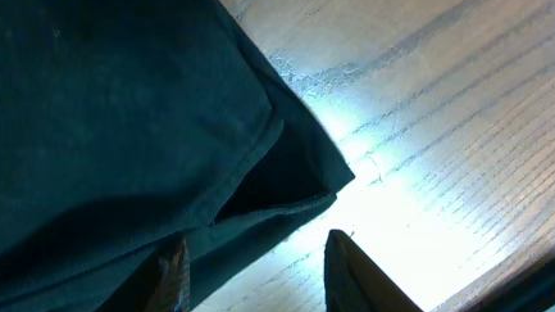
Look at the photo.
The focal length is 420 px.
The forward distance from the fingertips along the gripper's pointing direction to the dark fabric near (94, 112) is 71 mm.
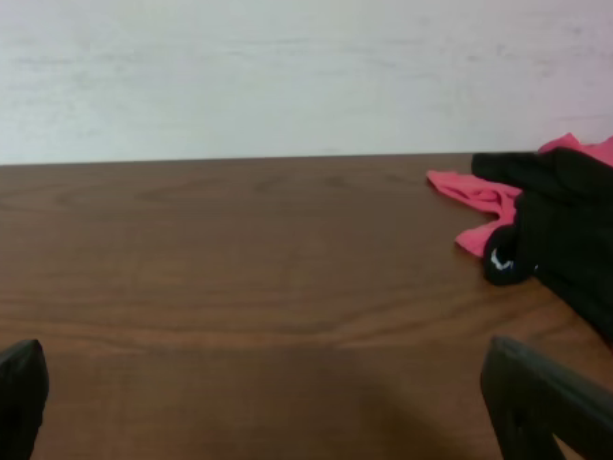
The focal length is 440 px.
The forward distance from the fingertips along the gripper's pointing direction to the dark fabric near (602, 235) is 262 mm.
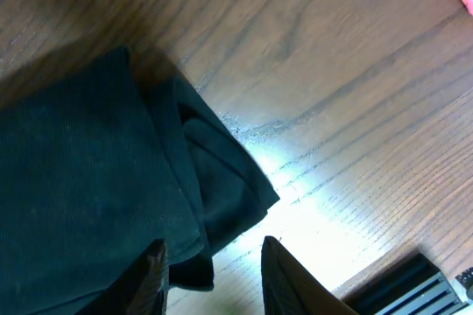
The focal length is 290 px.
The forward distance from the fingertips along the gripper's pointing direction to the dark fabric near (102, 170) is 68 mm.
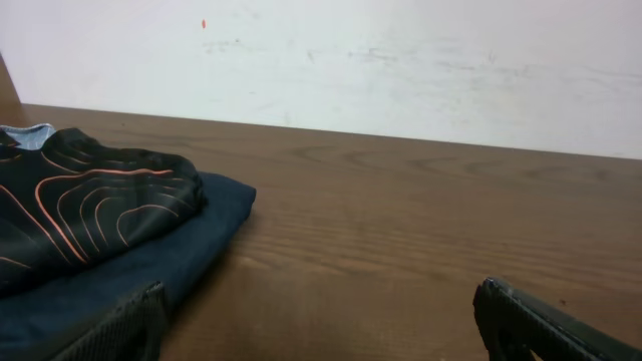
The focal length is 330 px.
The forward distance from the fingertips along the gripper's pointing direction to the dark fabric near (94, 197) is 126 mm.
